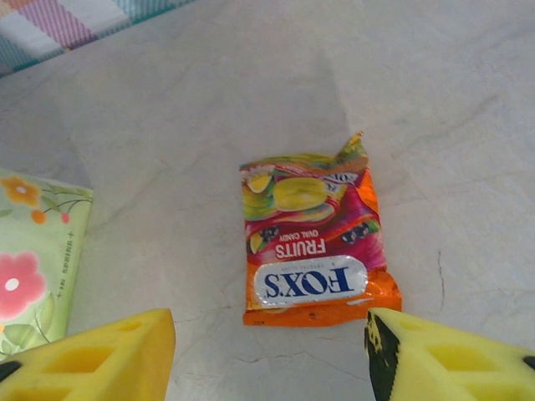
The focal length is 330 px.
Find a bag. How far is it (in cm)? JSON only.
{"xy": [316, 262], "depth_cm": 25.7}
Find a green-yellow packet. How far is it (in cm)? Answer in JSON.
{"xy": [43, 212], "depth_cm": 36.3}
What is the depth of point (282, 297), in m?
0.27
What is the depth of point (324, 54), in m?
0.35
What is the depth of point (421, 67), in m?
0.30
